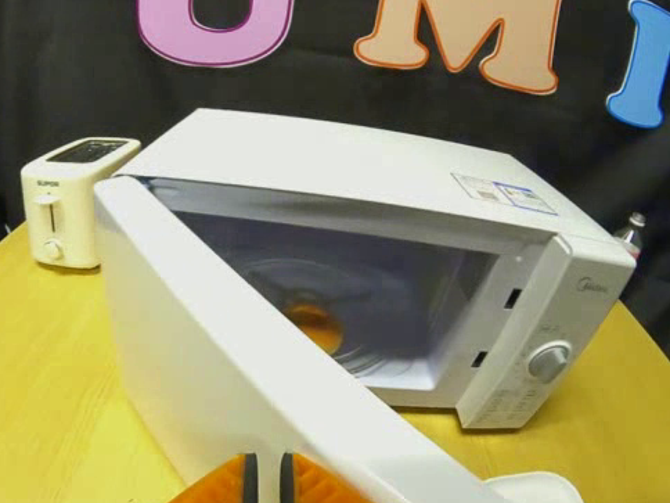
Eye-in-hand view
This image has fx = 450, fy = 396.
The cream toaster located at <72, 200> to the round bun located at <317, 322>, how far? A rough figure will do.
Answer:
371 millimeters
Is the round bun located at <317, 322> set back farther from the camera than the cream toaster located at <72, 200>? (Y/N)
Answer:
N
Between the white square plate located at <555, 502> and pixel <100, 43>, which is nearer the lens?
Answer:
the white square plate located at <555, 502>
